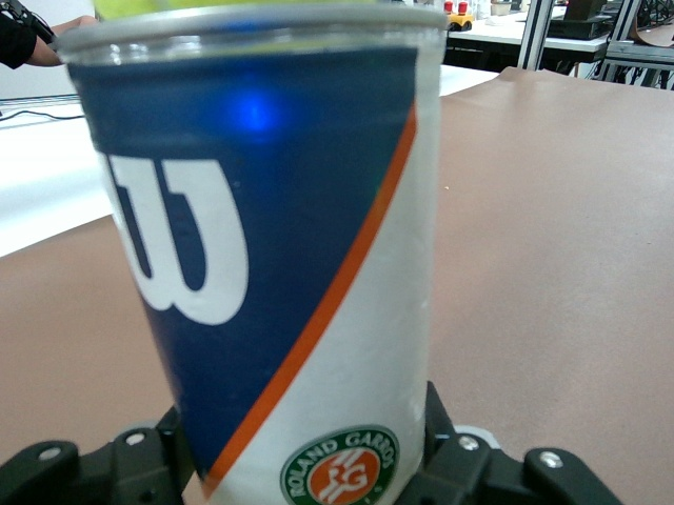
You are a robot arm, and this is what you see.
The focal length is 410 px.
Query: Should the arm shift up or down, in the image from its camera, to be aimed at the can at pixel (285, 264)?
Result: Up
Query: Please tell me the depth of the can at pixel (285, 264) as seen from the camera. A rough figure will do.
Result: ~0.07 m
